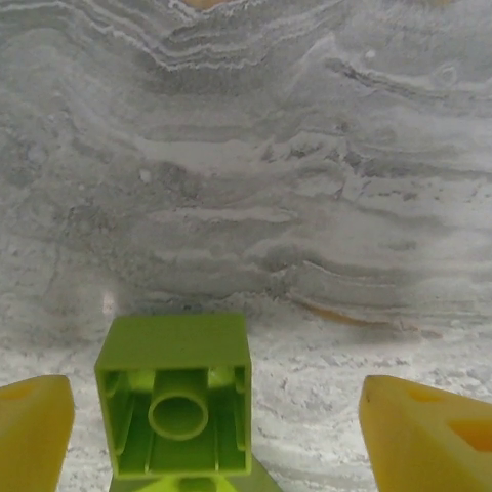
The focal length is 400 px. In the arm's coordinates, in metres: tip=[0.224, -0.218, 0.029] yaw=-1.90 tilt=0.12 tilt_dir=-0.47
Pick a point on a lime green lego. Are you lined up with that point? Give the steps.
Lime green lego: pixel (171, 373)
Going straight down, the gripper lands at: (215, 397)
Offset right in the image ≈ -0.009 m
Offset up in the image ≈ 0.008 m
Image right, in the arm's axes = (cos(yaw), sin(yaw)) = (cos(-1.90), sin(-1.90)) = (-0.323, -0.946)
Image up, in the arm's axes = (-sin(yaw), cos(yaw)) = (0.946, -0.323)
Move = offset right × image right + offset up × image up = -0.009 × (-0.323, -0.946) + 0.008 × (0.946, -0.323) = (0.010, 0.006) m
New position = tip + move = (0.224, -0.218) + (0.010, 0.006) = (0.234, -0.212) m
Length of the move = √(0.010² + 0.006²) = 0.012 m
Lined up (within 0.02 m)? 0.012 < 0.02, so yes
